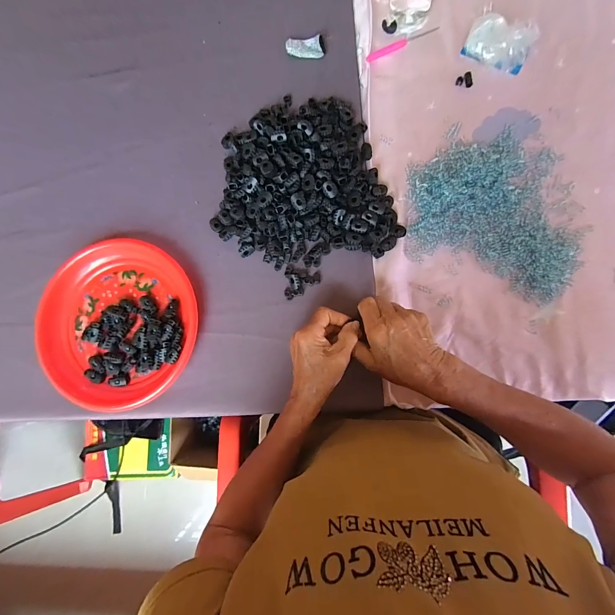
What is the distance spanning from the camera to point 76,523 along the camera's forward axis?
0.975m

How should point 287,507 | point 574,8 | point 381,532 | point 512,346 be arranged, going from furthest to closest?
point 574,8 → point 512,346 → point 287,507 → point 381,532

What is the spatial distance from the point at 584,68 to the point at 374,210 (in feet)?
1.143

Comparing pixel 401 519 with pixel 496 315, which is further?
pixel 496 315

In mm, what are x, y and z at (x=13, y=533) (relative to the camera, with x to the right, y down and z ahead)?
(-834, 640, 864)

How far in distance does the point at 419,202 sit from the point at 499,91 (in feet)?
0.658

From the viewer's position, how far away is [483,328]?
0.394 metres

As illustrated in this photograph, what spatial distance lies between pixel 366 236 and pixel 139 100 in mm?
415

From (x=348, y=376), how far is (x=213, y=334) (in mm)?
204

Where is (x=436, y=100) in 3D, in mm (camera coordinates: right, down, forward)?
(185, -296, 435)

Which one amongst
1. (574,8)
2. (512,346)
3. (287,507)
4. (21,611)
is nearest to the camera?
(287,507)

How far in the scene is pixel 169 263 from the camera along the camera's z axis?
1.358 ft

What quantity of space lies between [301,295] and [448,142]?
0.292 m

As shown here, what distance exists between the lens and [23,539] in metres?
0.883

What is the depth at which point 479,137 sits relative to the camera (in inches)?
16.44

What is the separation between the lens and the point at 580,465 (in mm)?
290

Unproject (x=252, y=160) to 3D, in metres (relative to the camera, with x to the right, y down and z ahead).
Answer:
(-0.073, -0.195, 0.405)

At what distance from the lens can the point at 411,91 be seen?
0.441m

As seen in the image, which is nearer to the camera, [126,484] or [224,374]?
[224,374]

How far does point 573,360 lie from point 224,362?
1.453 feet

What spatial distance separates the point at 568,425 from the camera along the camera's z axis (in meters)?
0.301

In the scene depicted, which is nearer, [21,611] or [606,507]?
[606,507]

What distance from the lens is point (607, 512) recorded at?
0.885 feet
